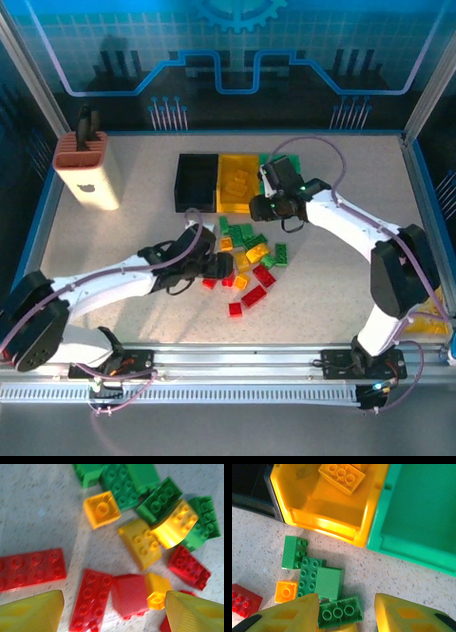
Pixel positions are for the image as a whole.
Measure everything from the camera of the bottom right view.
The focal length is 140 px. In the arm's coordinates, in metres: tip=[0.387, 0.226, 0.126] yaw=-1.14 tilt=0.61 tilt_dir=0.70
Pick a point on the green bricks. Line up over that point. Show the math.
Green bricks: at (340, 611)
Spot straight below the gripper: (360, 582)
Offset right in the image ≈ -0.026 m
Offset up in the image ≈ -0.038 m
Image right, in the arm's axes = (cos(yaw), sin(yaw)) = (cos(-1.14), sin(-1.14)) = (0.418, -0.909)
Image up, in the arm's axes = (-sin(yaw), cos(yaw)) = (0.909, 0.418)
Move = offset right × image right + offset up × image up = -0.026 × (0.418, -0.909) + (-0.038) × (0.909, 0.418) = (-0.045, 0.008) m
Target = tip + move = (0.387, 0.226) + (-0.045, 0.008) = (0.342, 0.234) m
Length of the move = √((-0.045)² + 0.008²) = 0.046 m
Already lined up (within 0.02 m)? 0.046 ≥ 0.02, so no
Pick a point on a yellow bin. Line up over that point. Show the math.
Yellow bin: at (330, 498)
Spot straight below the gripper: (360, 582)
Offset right in the image ≈ -0.044 m
Offset up in the image ≈ 0.129 m
Image right, in the arm's axes = (cos(yaw), sin(yaw)) = (cos(-1.14), sin(-1.14)) = (0.418, -0.909)
Image up, in the arm's axes = (-sin(yaw), cos(yaw)) = (0.909, 0.418)
Move = offset right × image right + offset up × image up = -0.044 × (0.418, -0.909) + 0.129 × (0.909, 0.418) = (0.099, 0.094) m
Target = tip + move = (0.387, 0.226) + (0.099, 0.094) = (0.486, 0.320) m
Length of the move = √(0.099² + 0.094²) = 0.137 m
Already lined up (within 0.02 m)? 0.137 ≥ 0.02, so no
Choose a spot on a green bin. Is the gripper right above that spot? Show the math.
Green bin: at (421, 509)
Spot straight below the gripper: (360, 582)
Offset right in the image ≈ 0.088 m
Offset up in the image ≈ 0.100 m
Image right, in the arm's axes = (cos(yaw), sin(yaw)) = (cos(-1.14), sin(-1.14)) = (0.418, -0.909)
Image up, in the arm's axes = (-sin(yaw), cos(yaw)) = (0.909, 0.418)
Move = offset right × image right + offset up × image up = 0.088 × (0.418, -0.909) + 0.100 × (0.909, 0.418) = (0.128, -0.038) m
Target = tip + move = (0.387, 0.226) + (0.128, -0.038) = (0.515, 0.188) m
Length of the move = √(0.128² + (-0.038)²) = 0.134 m
Lined up (within 0.02 m)? 0.134 ≥ 0.02, so no
